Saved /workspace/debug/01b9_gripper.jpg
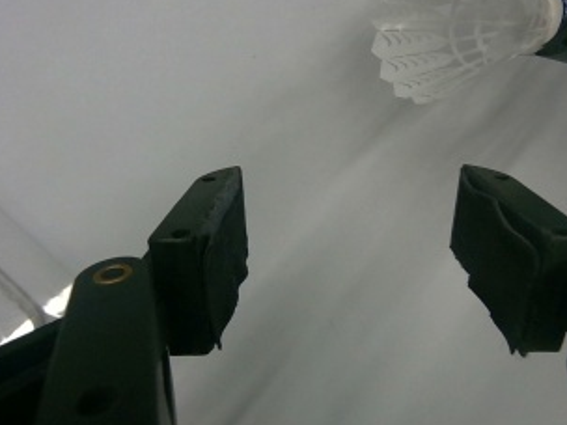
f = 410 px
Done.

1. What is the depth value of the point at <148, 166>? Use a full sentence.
The photo places the point at <148, 166> at a depth of 18.7 cm.
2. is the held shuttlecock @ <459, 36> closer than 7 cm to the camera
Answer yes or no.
no
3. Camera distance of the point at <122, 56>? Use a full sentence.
Seen from the camera, the point at <122, 56> lies at a depth of 20.7 cm.
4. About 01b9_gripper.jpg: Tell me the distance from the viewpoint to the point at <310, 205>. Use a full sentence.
The range from the camera to the point at <310, 205> is 18.1 cm.
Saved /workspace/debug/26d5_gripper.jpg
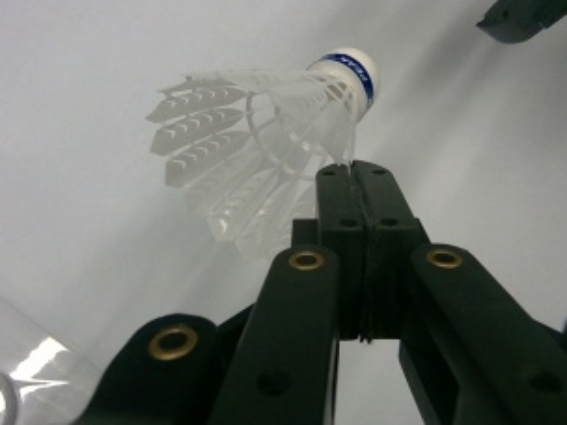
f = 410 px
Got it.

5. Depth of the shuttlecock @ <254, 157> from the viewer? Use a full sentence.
The shuttlecock @ <254, 157> lies at roughly 16.6 cm from the camera.
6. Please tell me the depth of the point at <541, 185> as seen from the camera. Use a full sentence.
From where the picture was taken, the point at <541, 185> is about 20.6 cm away.
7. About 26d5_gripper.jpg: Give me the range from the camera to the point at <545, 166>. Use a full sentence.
From where the picture was taken, the point at <545, 166> is about 21.1 cm away.
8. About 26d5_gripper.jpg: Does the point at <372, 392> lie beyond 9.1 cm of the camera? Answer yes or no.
yes
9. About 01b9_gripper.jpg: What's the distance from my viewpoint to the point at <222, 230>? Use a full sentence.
The distance between the lens and the point at <222, 230> is 8.7 cm.
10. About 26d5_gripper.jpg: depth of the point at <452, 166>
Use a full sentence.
The point at <452, 166> sits 21.0 cm from the camera.
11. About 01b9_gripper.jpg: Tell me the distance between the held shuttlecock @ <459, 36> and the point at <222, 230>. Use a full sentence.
Measured point to point, the held shuttlecock @ <459, 36> and the point at <222, 230> are 12.4 cm apart.
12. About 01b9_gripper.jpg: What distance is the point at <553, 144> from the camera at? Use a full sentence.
In camera coordinates, the point at <553, 144> has a depth of 19.6 cm.
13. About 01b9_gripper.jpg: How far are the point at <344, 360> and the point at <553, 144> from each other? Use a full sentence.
A string stretched from the point at <344, 360> to the point at <553, 144> would measure 15.4 cm.
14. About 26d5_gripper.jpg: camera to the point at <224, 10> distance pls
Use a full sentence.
Relative to the camera, the point at <224, 10> sits at a depth of 24.9 cm.
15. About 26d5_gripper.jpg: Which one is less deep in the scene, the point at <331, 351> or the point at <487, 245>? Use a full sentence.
Looking at the point at <331, 351> and the point at <487, 245>, what sits nearer the lens is the point at <331, 351>.
